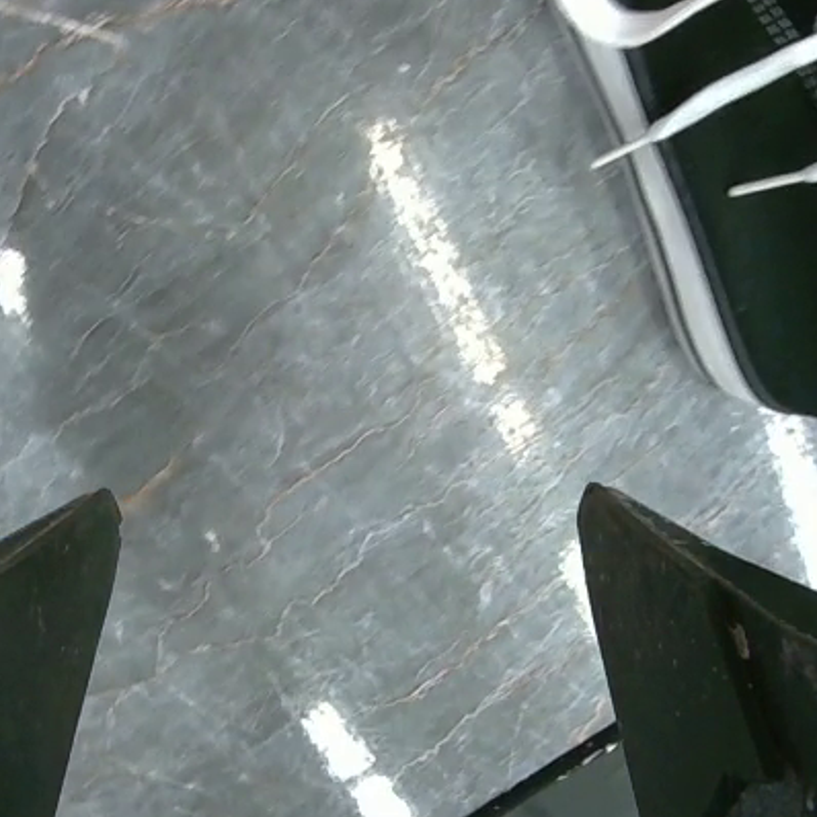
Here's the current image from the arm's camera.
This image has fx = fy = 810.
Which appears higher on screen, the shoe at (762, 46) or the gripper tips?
The shoe at (762, 46)
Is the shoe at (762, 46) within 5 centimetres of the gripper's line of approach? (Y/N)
N
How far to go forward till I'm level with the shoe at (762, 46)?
Roughly 12.8 centimetres
